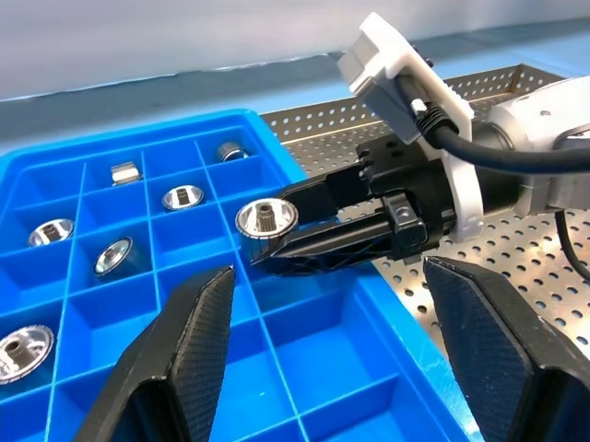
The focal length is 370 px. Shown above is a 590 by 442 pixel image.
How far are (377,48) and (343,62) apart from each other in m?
0.024

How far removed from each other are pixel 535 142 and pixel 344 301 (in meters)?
0.119

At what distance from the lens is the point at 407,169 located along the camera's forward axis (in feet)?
0.545

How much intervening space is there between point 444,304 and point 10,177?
0.320 meters

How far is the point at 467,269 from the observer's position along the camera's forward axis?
0.086 m

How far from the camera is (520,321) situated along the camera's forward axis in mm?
68

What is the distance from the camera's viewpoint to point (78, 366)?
0.188m

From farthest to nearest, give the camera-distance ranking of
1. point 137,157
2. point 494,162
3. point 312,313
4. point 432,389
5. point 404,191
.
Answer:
point 137,157 → point 312,313 → point 404,191 → point 432,389 → point 494,162

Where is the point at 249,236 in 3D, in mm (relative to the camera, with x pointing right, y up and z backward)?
(-24, -7, -188)

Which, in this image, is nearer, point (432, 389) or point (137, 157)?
point (432, 389)

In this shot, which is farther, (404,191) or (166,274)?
(166,274)

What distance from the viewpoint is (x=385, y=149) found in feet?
0.597

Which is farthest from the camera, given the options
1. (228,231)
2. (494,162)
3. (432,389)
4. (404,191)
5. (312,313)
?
(228,231)

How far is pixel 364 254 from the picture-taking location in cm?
17.1

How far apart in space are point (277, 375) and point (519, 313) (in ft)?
0.412

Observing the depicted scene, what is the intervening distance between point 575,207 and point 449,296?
0.389 feet

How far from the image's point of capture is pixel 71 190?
31.0 cm

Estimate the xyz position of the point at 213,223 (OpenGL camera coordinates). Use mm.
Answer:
(-61, 0, -271)

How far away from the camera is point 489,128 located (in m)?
0.165

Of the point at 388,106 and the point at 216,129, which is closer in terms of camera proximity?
the point at 388,106

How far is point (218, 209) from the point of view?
26.6 cm

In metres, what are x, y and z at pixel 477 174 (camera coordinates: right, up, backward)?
(0.082, 0.022, -0.164)

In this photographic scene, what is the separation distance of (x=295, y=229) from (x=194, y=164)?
7.34 inches
